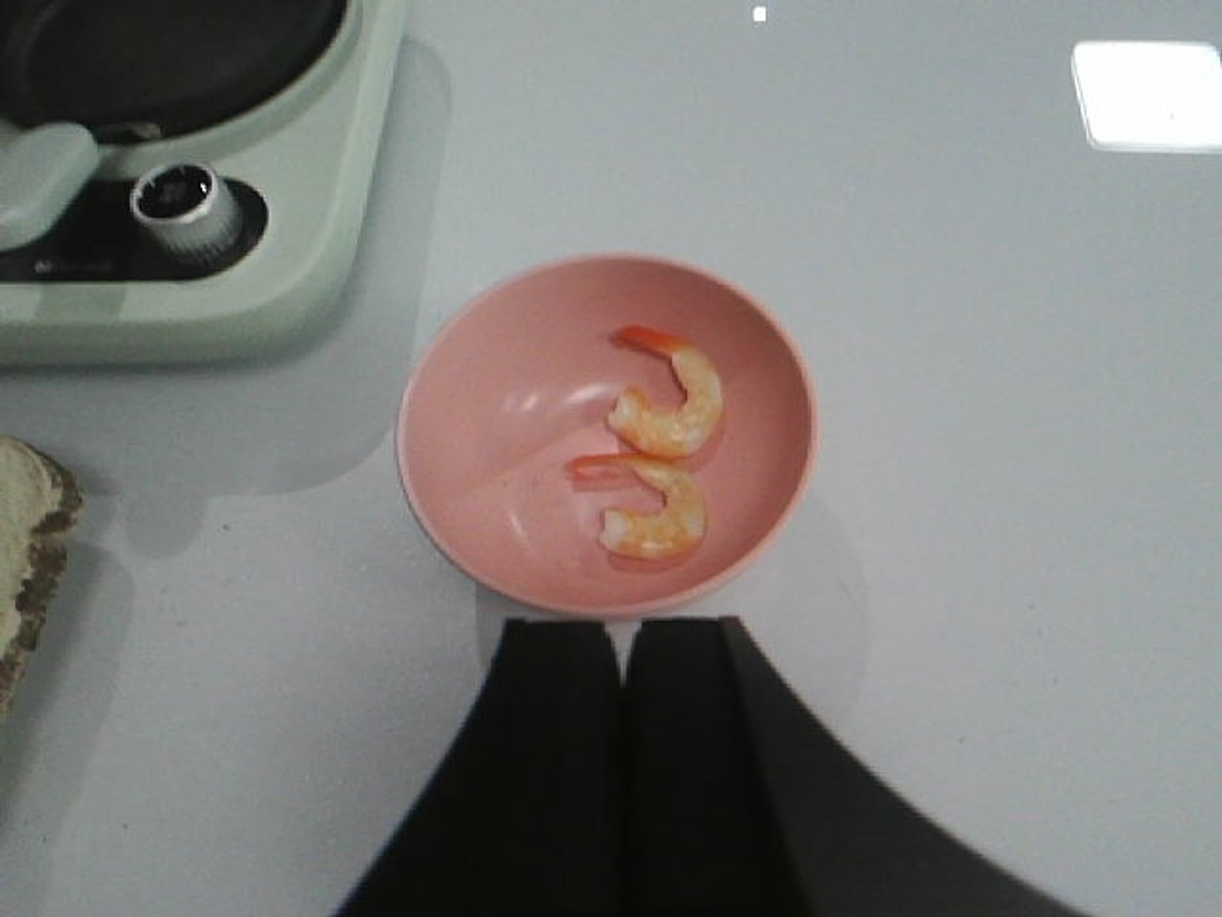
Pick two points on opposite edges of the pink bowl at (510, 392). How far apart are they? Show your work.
True span ≈ 13.1 cm
Edge pixels: (398, 437), (814, 437)
Span in the image = 814 - 398 = 416 px
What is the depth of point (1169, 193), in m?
0.41
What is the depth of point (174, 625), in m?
0.34
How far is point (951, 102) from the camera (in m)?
0.44
